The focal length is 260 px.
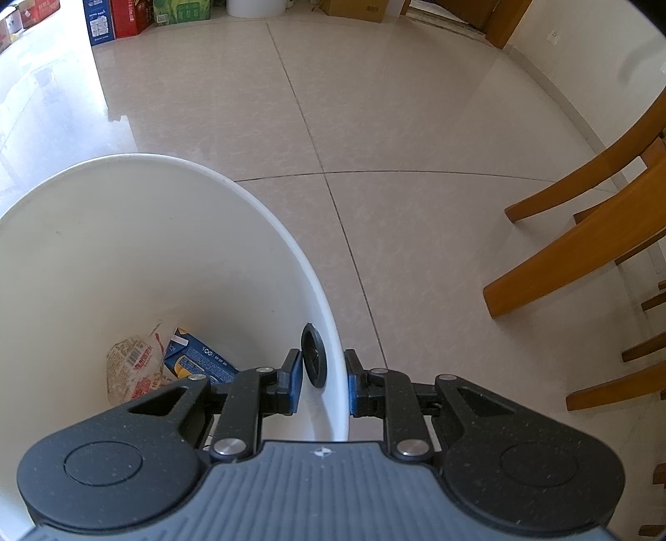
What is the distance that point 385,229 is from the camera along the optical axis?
1.712 feet

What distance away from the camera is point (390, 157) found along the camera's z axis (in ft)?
1.88

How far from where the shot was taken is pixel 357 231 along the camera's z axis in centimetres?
50.9

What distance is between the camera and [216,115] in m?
0.52

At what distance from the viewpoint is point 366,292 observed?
1.545 ft

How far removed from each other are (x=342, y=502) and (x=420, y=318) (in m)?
0.47

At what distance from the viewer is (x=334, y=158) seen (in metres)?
0.54

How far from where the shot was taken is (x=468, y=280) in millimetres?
519

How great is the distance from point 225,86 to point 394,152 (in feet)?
1.62

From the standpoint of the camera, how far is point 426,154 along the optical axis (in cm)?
60.2

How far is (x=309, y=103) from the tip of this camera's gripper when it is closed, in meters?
0.67

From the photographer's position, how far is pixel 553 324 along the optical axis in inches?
20.89

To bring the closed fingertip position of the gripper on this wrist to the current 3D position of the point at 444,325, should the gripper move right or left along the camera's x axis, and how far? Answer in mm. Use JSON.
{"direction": "right", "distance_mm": 230}

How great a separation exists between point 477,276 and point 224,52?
1042 mm

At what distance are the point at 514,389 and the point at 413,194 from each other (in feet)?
1.69

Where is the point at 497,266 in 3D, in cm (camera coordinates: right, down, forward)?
(41.3, -1.5, 54.7)

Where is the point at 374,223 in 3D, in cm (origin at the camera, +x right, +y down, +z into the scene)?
(9.7, -9.8, 52.3)

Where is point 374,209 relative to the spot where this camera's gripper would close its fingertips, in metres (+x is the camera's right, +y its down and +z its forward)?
(0.099, -0.166, 0.405)

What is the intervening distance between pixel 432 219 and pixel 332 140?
288 mm

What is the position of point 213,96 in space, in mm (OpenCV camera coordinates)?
(-295, -462, 546)

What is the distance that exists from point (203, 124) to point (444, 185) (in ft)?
1.99
